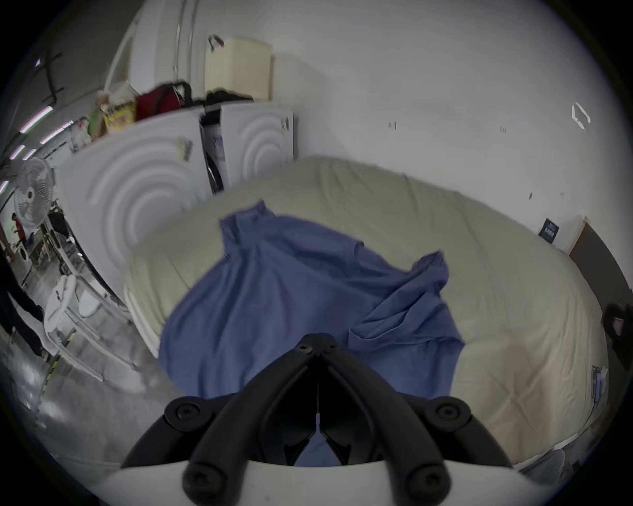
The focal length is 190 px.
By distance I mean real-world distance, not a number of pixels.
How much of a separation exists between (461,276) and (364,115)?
1006 millimetres

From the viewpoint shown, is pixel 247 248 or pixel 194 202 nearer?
pixel 247 248

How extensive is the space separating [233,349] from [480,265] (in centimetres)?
46.1

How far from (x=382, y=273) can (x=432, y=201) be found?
358 millimetres

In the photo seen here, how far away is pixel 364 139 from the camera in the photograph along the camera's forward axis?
94.6cm

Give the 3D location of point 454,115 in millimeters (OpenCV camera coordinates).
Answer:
(720, -721, 620)

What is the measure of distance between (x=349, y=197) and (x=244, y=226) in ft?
0.84

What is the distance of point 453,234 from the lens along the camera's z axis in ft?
1.18

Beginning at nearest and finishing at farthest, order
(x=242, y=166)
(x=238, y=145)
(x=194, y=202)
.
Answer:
(x=194, y=202) < (x=242, y=166) < (x=238, y=145)

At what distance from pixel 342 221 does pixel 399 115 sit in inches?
34.75

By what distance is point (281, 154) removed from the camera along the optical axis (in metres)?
0.69

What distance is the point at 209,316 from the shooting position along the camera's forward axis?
0.21 m

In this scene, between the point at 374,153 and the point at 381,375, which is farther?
the point at 374,153

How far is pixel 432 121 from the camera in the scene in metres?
0.70

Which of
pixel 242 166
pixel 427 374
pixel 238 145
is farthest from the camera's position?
pixel 238 145

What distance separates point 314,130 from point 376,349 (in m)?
1.23

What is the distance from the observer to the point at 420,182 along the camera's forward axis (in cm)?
57.2

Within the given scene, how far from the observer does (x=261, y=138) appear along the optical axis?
0.85 meters

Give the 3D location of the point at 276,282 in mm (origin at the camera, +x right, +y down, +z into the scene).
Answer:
(-58, 42, 264)

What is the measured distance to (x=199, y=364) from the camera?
0.17m

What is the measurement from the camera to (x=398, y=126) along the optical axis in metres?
0.81

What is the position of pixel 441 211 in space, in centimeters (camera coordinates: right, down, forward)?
(34.2, -11.4, 43.0)

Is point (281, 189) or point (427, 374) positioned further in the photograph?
point (281, 189)
